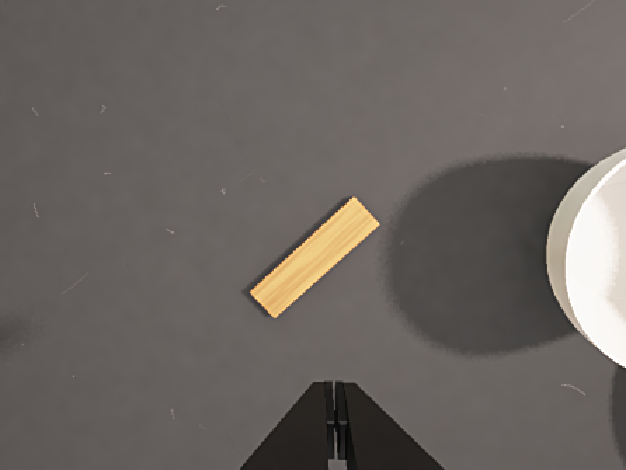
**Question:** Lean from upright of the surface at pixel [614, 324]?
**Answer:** 36 degrees.

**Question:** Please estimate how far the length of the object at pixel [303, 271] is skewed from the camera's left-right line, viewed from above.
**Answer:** 43 degrees.

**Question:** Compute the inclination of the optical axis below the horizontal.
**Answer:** 80 degrees.

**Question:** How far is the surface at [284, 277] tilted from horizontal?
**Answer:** 0 degrees.

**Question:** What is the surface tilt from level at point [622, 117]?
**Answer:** 0 degrees.

